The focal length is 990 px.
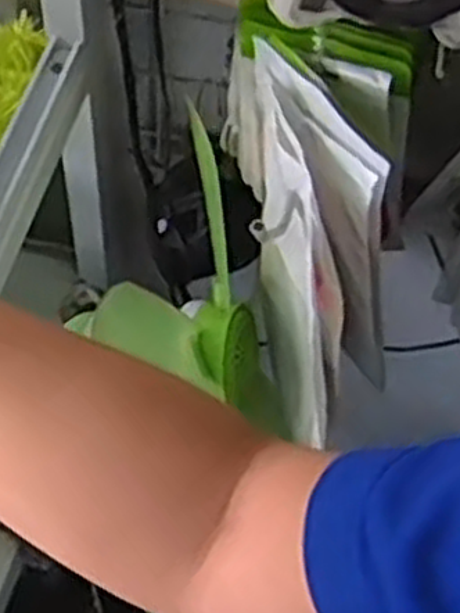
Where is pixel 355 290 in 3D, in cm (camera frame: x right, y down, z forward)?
(7.0, -0.9, 55.2)

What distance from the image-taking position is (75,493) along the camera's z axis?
38.9 cm

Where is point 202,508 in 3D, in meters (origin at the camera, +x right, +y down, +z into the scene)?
(-0.011, 0.079, 0.385)

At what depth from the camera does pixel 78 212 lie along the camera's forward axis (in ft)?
2.41

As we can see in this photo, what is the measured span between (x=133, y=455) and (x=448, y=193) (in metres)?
0.32

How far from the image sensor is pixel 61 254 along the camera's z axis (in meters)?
0.84

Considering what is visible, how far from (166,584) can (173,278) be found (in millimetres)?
371

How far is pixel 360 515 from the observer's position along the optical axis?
0.32 m

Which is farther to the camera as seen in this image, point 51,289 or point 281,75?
point 51,289

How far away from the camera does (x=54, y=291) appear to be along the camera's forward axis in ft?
2.78

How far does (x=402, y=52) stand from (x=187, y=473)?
0.27 meters

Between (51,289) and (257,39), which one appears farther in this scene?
(51,289)

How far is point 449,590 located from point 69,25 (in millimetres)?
431

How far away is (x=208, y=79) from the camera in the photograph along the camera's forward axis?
0.65 meters

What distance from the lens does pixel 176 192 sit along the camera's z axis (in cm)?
66.5

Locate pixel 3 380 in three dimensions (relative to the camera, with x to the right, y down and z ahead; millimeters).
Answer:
(-89, 29, 385)

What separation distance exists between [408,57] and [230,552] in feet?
0.94

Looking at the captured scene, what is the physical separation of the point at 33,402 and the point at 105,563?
0.236ft

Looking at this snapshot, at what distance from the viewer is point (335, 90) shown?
53.8cm

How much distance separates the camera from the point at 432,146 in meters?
0.71
